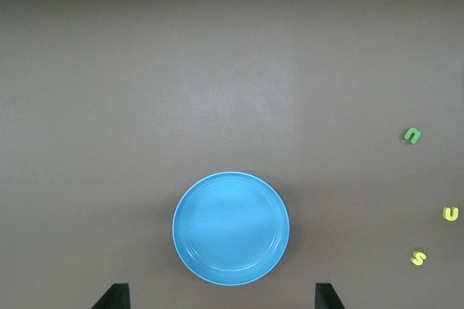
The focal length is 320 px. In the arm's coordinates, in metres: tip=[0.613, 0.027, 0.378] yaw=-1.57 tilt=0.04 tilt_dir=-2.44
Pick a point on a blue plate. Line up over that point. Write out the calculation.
Blue plate: at (230, 222)
Spot straight below the gripper: (231, 181)
Error right in the picture ~ -0.003 m
Error up in the picture ~ -0.072 m
Picture right, in the arm's axes = (cos(yaw), sin(yaw)) = (cos(-1.57), sin(-1.57)) = (0.001, -1.000)
Picture up, in the arm's axes = (-sin(yaw), cos(yaw)) = (1.000, 0.001)
Move = error right * picture right + error up * picture up = -0.003 * (0.001, -1.000) + (-0.072) * (1.000, 0.001) = (-0.072, 0.003) m
Target = tip + move = (0.613, 0.027) + (-0.072, 0.003) = (0.541, 0.030) m
Distance to move = sqrt((-0.072)**2 + 0.003**2) = 0.072 m
Already lined up (within 0.02 m)? 0.072 >= 0.02, so no
